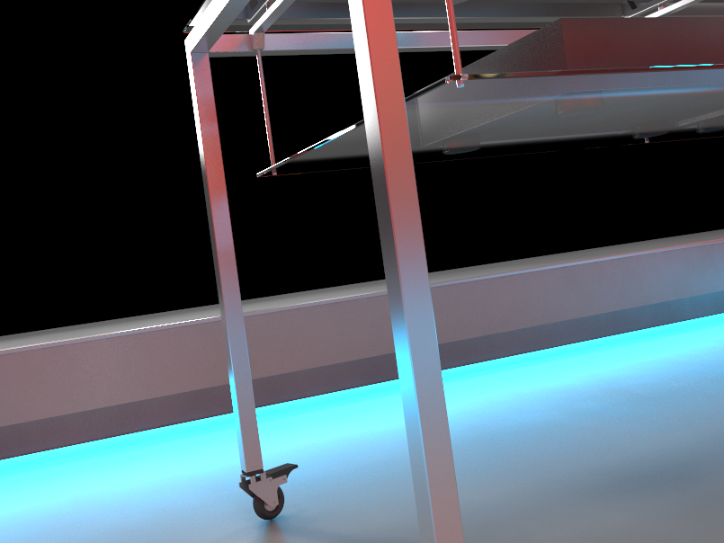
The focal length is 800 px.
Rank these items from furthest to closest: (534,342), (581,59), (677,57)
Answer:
1. (534,342)
2. (677,57)
3. (581,59)

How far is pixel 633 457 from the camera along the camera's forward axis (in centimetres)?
119

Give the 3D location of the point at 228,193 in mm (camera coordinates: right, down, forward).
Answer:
(-441, -258, 2621)

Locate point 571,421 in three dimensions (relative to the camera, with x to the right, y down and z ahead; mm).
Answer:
(377, 269, 1461)

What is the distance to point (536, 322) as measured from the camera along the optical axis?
214cm

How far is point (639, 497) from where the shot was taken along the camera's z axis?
3.35 feet

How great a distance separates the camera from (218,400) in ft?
6.48

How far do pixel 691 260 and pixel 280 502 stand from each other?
169cm

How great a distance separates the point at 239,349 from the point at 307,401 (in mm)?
956

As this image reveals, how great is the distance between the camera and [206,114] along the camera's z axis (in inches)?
42.3

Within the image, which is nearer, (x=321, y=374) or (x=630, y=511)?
(x=630, y=511)

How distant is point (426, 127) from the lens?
87cm

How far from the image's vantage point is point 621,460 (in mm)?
1185

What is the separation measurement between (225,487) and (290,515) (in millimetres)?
222

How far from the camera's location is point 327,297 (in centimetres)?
208

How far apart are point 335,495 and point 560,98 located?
0.68 m

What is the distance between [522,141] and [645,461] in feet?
1.61

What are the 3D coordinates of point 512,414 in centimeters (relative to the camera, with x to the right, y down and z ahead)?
(29, 28, 157)

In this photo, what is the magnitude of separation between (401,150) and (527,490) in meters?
0.66

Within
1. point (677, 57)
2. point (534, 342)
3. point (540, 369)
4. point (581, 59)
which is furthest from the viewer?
point (534, 342)

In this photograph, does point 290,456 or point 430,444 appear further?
point 290,456

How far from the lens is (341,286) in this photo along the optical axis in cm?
273

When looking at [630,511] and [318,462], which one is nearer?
[630,511]
